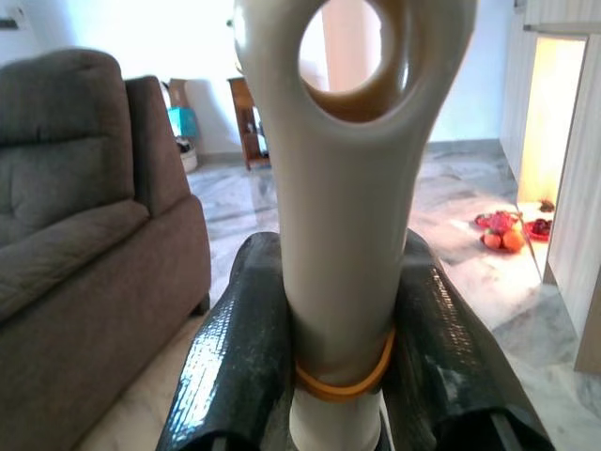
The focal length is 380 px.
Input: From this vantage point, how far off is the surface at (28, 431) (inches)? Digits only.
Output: 32.0
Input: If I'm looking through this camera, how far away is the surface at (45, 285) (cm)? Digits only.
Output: 82.9
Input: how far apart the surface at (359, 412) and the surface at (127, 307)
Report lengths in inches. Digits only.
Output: 40.5
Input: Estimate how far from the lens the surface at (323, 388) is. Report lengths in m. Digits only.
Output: 0.069
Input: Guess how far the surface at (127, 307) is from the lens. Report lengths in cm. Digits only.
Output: 97.9
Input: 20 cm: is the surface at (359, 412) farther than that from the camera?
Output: nope
